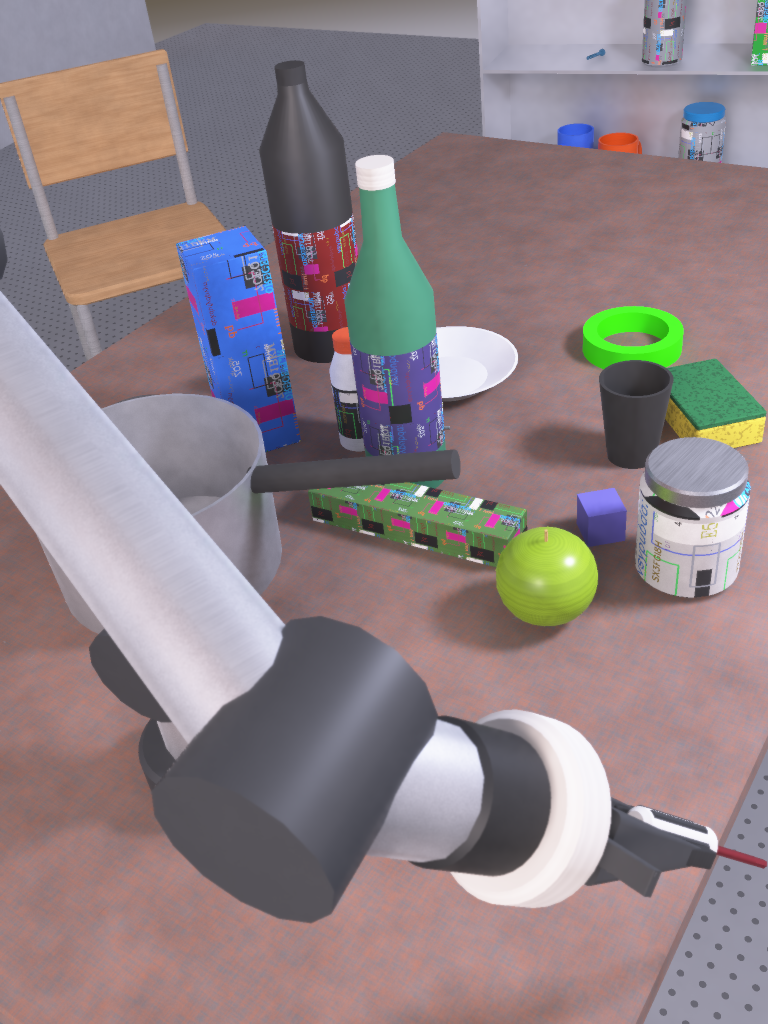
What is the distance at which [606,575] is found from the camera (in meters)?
0.85

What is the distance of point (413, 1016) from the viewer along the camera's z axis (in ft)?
1.91

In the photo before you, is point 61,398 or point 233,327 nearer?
point 61,398

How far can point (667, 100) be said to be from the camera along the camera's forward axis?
1886 millimetres

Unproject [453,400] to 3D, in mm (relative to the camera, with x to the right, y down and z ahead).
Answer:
(73, -117, 1080)

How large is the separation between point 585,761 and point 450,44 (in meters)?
5.74

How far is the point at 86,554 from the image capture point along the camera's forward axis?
1.337 ft

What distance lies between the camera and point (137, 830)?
69.9cm

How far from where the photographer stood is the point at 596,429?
3.333 ft

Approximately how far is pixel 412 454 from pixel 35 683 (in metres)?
0.35

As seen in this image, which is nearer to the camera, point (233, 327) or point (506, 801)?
point (506, 801)

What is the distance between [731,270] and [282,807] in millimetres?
1101

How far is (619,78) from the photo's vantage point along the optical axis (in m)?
1.89

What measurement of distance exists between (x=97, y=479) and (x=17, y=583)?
546 mm

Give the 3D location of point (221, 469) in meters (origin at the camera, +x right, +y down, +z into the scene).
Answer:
(-0.151, -0.040, 0.961)

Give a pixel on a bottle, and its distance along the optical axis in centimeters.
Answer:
(309, 212), 106.4 centimeters

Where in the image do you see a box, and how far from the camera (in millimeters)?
[422,518], 878 millimeters

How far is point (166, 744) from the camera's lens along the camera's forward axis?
27.57 inches

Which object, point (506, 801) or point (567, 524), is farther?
point (567, 524)
